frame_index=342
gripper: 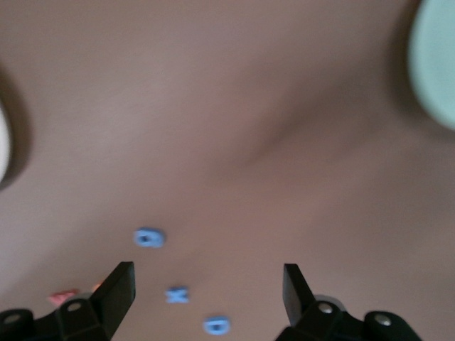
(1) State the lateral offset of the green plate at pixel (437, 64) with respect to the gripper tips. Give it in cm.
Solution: Right: 23.2 cm.
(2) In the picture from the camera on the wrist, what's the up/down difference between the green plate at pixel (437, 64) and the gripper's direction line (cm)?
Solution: Up: 15.8 cm.
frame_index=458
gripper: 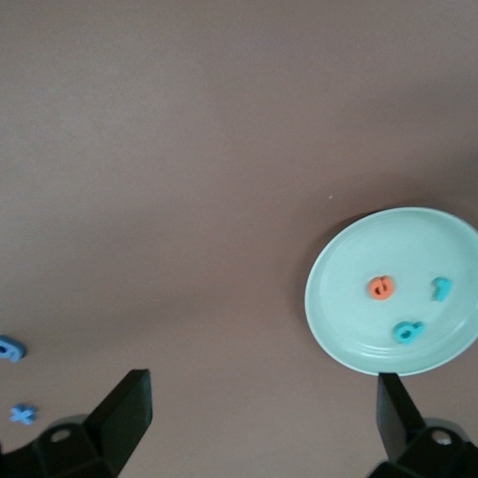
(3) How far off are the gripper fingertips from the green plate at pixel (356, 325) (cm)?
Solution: About 28.2 cm.
